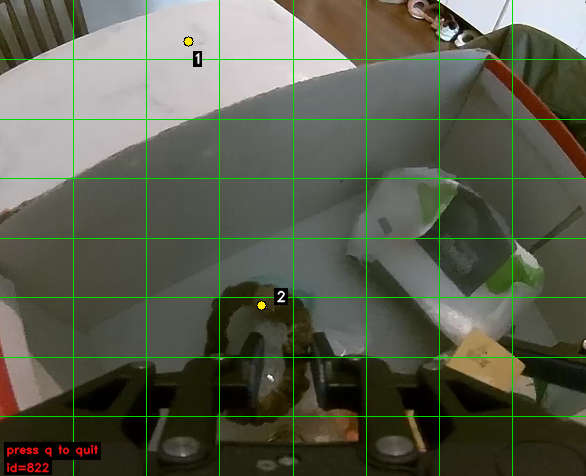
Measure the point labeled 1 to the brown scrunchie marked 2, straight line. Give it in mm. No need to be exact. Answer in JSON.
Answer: {"value_mm": 278}
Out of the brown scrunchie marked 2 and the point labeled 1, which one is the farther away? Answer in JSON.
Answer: {"value": "point labeled 1"}
